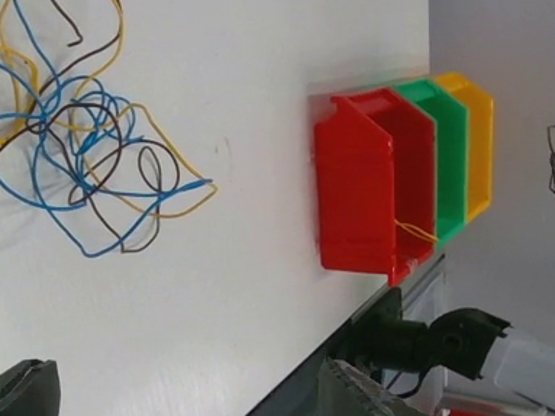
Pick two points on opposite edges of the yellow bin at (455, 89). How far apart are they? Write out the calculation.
Actual size ≈ 17.4 cm
Opposite edges: (460, 74), (490, 203)
Apparent size = √((490 - 460)² + (203 - 74)²) = 132 px
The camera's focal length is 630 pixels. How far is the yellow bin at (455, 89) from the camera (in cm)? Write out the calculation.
Depth = focal length × actual size / apparent size = 630 × 17.4 / 132 = 83.0 cm
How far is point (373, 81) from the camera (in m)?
0.699
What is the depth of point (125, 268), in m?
0.420
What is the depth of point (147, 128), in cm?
42.1
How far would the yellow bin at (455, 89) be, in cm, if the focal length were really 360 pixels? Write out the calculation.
Depth = focal length × actual size / apparent size = 360 × 17.4 / 132 = 47.5 cm
